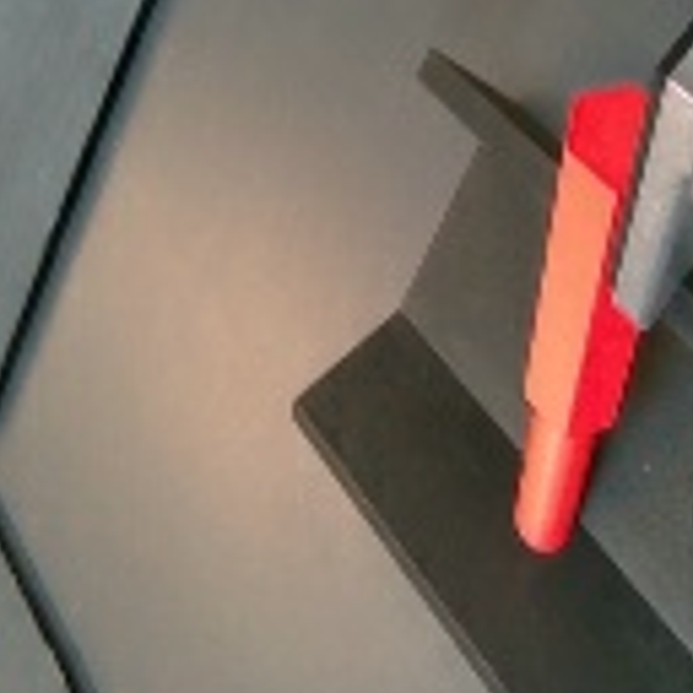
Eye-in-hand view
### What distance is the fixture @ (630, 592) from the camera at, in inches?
8.3 inches, roughly.

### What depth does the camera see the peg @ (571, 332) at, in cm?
Its depth is about 16.1 centimetres.

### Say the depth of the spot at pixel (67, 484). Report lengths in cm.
35.1 centimetres, roughly.

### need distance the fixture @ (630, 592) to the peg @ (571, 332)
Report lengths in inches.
They're about 2.9 inches apart.

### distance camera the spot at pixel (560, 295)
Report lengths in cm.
Close to 15.9 centimetres.

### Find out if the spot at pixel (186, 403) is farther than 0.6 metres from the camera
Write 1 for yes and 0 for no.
0

